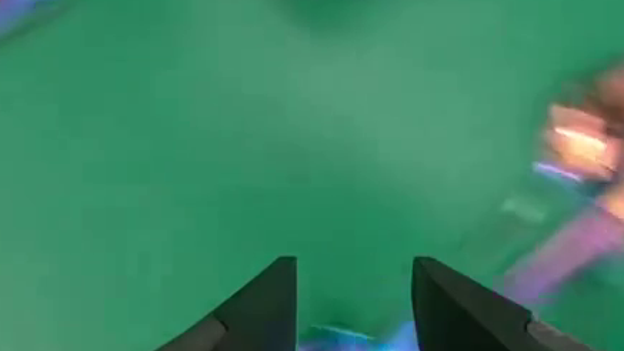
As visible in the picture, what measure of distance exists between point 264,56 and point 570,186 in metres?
0.165

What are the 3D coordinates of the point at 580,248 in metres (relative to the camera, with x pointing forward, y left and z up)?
(0.226, -0.133, -0.036)

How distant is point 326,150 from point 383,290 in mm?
77

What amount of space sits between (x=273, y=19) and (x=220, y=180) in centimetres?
8.6

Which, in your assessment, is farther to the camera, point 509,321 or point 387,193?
point 387,193

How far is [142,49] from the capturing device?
0.241 meters

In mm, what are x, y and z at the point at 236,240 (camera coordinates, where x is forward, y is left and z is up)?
(239, 39, -34)

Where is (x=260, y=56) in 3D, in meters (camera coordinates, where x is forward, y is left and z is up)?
(0.237, 0.026, 0.060)

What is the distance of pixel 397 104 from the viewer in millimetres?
233

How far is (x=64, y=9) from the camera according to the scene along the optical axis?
0.242 metres

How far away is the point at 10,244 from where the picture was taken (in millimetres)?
247

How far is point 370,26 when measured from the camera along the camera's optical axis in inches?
9.17

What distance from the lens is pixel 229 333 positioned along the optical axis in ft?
0.219

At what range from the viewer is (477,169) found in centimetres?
22.9

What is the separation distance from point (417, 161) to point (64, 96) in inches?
7.34

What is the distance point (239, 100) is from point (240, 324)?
0.594ft

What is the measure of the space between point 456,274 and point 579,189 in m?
0.168

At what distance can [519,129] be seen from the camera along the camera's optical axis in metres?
0.228

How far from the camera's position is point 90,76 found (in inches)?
9.54

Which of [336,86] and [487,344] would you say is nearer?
[487,344]
